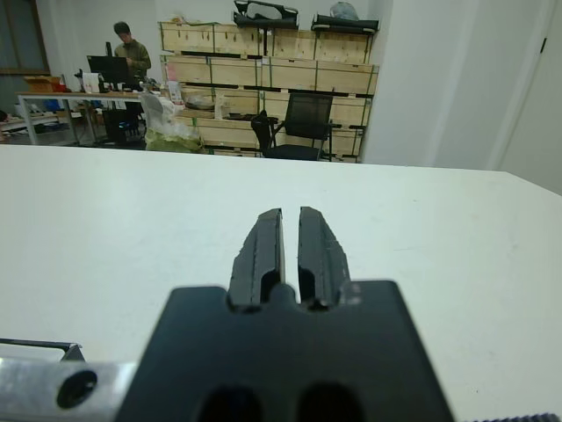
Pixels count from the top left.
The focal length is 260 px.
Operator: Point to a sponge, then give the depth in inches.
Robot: Not in view.
Operator: Distance of the person from the lens?
Robot: Approximately 119.9 inches.
Operator: In three-dimensional space, how far apart are the black chair @ [304, 122] and the surface at [204, 36]?
Robot: Approximately 48.7 inches.
